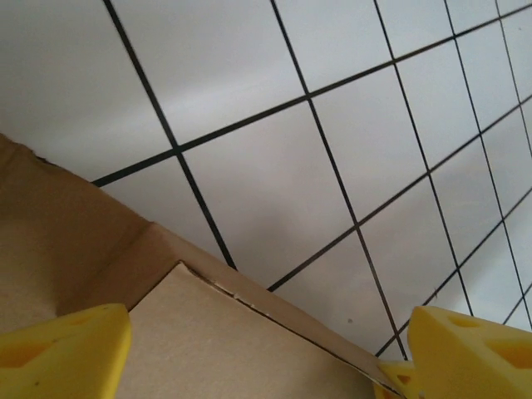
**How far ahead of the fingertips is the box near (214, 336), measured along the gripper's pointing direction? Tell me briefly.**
About 62 millimetres, forward only.

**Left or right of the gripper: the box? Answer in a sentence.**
That's left.

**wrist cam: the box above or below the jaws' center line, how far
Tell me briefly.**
78 millimetres down.

